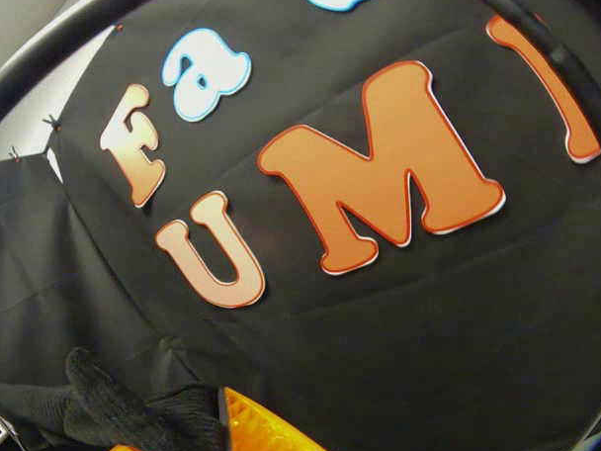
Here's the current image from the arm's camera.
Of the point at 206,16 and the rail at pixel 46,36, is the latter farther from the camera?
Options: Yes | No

No

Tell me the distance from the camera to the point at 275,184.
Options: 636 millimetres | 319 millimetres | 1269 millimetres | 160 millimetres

636 millimetres

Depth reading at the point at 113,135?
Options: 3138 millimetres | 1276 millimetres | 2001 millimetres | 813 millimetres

813 millimetres

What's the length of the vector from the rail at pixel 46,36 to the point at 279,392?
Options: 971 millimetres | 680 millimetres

971 millimetres

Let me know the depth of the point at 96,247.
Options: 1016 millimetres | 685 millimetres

1016 millimetres

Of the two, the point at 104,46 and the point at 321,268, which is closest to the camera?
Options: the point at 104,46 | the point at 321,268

the point at 321,268

